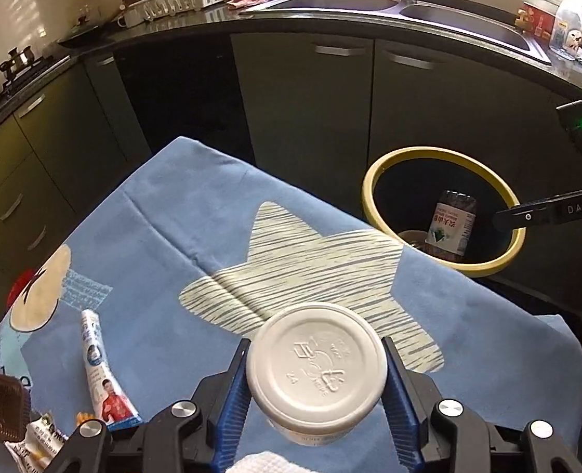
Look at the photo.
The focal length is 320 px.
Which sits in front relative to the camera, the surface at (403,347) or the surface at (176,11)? the surface at (403,347)
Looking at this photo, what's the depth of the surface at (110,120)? 133 cm
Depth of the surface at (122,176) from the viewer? 156 cm
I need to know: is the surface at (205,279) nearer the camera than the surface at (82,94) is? yes
